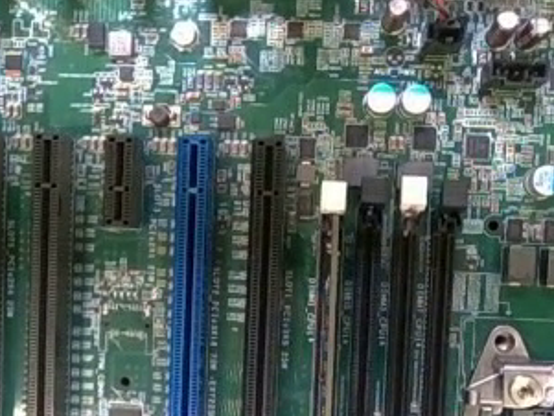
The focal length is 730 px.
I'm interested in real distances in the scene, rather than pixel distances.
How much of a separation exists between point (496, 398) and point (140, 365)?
0.332 feet

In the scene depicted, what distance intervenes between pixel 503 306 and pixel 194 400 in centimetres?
9.0

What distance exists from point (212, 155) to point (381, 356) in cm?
7.3

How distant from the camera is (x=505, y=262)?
0.657 feet

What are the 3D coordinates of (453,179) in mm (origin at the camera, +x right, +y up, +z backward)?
(46, 7, -189)

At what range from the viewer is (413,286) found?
200mm

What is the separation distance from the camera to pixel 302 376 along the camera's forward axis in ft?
0.665

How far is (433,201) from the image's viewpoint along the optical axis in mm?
202

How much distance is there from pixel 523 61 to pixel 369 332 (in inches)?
3.27

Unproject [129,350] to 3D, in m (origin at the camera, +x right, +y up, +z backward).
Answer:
(-0.043, -0.041, -0.206)

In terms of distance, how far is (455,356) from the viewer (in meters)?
0.200

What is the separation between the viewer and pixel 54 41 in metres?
0.214

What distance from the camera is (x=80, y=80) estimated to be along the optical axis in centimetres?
21.3

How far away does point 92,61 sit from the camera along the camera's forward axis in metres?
0.213

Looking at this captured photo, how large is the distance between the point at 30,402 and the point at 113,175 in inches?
2.71

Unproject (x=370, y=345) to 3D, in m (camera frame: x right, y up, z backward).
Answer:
(0.026, -0.038, -0.200)

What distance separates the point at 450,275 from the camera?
7.85 inches

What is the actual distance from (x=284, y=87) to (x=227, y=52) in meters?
0.019
